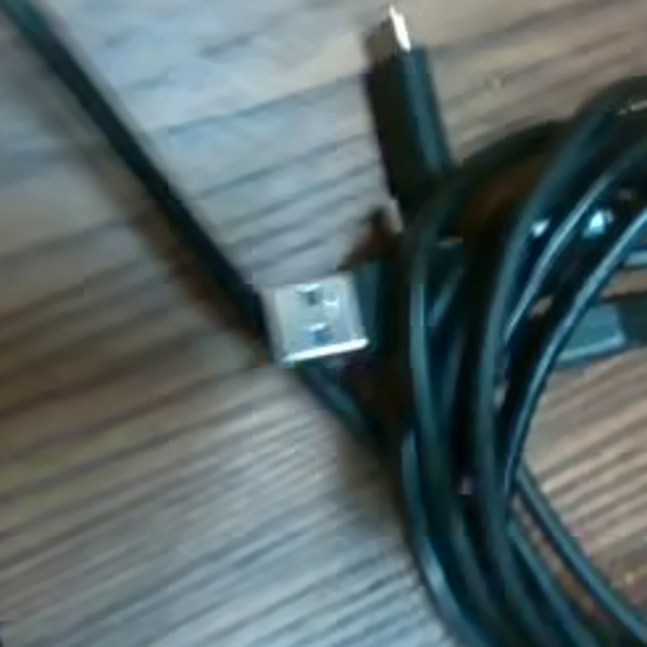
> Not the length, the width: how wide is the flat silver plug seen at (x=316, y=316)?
Roughly 1.4 cm
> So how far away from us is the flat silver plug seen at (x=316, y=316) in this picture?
Roughly 13.2 cm
